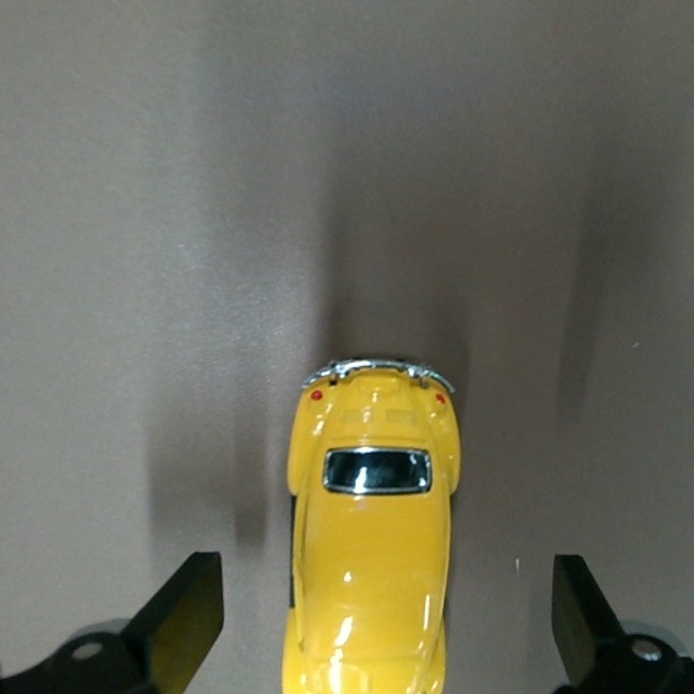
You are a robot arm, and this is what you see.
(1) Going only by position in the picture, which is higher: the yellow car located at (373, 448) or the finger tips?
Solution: the yellow car located at (373, 448)
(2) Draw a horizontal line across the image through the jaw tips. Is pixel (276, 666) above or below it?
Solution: below
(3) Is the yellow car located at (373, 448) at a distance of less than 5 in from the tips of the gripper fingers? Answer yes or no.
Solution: yes
